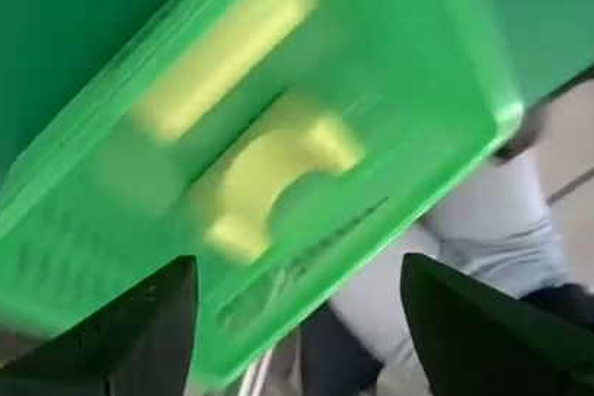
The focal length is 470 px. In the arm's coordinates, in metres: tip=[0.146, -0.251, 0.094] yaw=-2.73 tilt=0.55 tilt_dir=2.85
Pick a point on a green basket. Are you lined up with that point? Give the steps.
Green basket: pixel (264, 147)
Spot straight below the gripper: (171, 97)
Error right in the image ~ 0.026 m
Error up in the image ~ -0.015 m
Image right, in the arm's axes = (cos(yaw), sin(yaw)) = (cos(-2.73), sin(-2.73)) = (-0.916, -0.400)
Image up, in the arm's axes = (-sin(yaw), cos(yaw)) = (0.400, -0.916)
Move = error right * image right + error up * image up = 0.026 * (-0.916, -0.400) + (-0.015) * (0.400, -0.916) = (-0.030, 0.003) m
Goal = tip + move = (0.146, -0.251) + (-0.030, 0.003) = (0.116, -0.248) m
Distance to move = sqrt((-0.030)**2 + 0.003**2) = 0.030 m
Lined up (within 0.02 m)? 0.030 >= 0.02, so no
